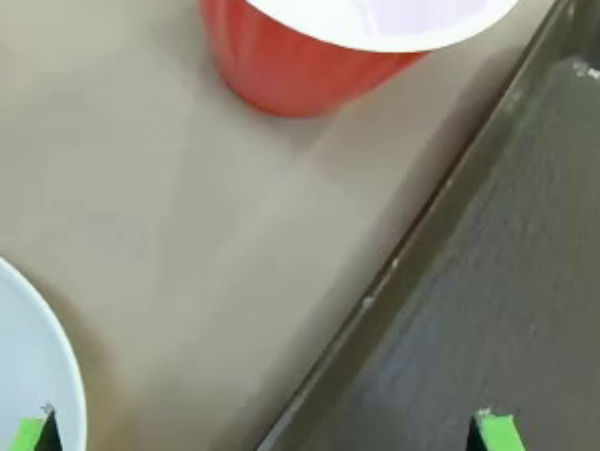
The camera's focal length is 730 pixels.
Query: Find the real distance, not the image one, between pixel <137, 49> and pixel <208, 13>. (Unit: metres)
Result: 0.066
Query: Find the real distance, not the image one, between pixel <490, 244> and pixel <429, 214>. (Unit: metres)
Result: 0.040
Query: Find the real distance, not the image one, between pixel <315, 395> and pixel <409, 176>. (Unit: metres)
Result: 0.089
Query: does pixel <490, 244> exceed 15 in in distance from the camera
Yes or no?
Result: No.
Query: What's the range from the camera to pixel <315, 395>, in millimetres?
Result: 249
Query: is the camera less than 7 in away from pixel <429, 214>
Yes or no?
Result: No.
